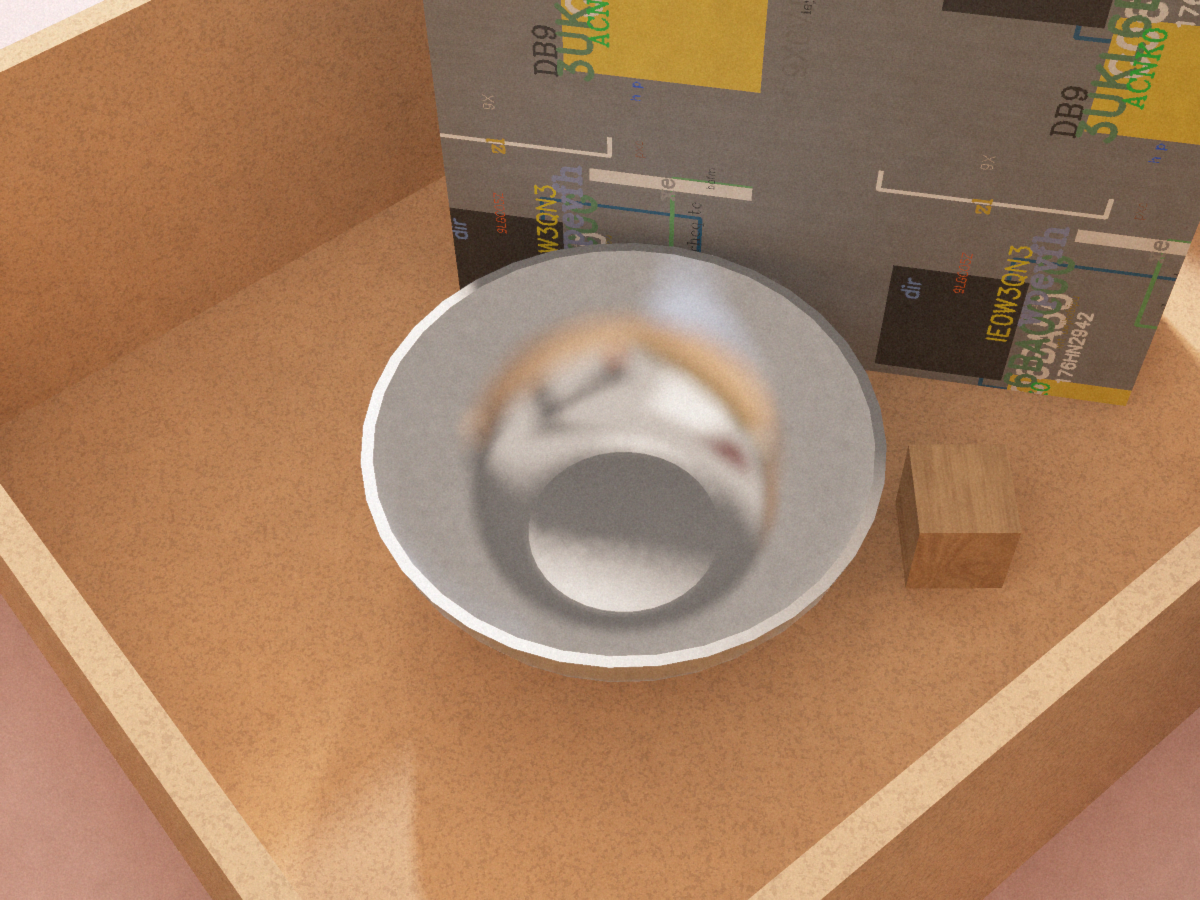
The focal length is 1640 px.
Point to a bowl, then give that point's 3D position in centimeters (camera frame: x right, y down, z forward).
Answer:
(623, 460), at (0.7, 0.3, 48.4)

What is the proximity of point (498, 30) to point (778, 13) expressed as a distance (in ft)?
0.24

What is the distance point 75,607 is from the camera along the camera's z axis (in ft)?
1.07

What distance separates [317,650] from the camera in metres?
0.45

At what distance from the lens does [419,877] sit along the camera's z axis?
1.357 ft

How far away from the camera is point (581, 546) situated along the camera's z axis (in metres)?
0.47

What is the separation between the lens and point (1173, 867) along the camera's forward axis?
0.41 meters

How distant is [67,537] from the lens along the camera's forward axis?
47.6 centimetres

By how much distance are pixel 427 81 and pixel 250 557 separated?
0.17m

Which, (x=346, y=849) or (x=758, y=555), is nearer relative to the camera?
(x=346, y=849)

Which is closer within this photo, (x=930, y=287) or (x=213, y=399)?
(x=930, y=287)

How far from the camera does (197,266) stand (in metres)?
0.51

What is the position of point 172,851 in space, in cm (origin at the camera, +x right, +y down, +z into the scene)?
(-11.0, 10.3, 42.2)

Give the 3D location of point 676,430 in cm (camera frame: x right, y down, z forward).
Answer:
(2.3, -0.6, 48.8)

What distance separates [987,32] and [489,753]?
0.22m

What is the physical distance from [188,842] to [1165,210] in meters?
0.29

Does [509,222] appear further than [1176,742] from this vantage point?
Yes

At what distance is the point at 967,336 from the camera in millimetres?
485
